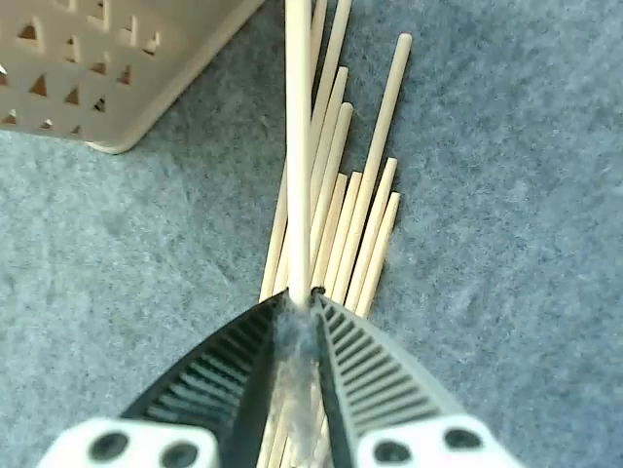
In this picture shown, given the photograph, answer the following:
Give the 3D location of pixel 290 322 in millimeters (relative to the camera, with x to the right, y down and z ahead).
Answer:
(-6, 26, 126)

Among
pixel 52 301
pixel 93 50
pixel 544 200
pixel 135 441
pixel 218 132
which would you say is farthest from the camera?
pixel 52 301

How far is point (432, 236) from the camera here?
0.19m

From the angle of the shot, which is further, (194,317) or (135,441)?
(194,317)

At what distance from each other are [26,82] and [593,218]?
210 millimetres

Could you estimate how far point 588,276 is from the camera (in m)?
0.18

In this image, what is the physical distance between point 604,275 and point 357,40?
0.456 feet

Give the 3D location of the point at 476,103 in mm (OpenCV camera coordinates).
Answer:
(68, -53, 180)

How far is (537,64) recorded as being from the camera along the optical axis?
0.573 ft

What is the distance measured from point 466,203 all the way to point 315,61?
0.288ft

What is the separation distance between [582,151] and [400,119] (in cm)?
7.2

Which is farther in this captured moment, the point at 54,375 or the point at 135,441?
the point at 54,375

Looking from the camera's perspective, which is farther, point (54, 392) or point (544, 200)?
point (54, 392)

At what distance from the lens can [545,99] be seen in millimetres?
175

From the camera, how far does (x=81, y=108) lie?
169 mm

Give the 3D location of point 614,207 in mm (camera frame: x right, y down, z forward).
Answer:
(120, -10, 174)

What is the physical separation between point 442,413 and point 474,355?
118mm

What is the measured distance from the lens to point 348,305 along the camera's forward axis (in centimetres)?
19.6

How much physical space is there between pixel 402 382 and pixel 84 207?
0.19 m

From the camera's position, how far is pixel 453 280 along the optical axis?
18.8 centimetres

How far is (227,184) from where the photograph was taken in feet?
0.67

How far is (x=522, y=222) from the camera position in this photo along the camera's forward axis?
18.1 centimetres

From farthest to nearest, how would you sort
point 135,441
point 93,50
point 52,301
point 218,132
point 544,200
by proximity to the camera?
point 52,301 > point 218,132 > point 544,200 > point 93,50 > point 135,441
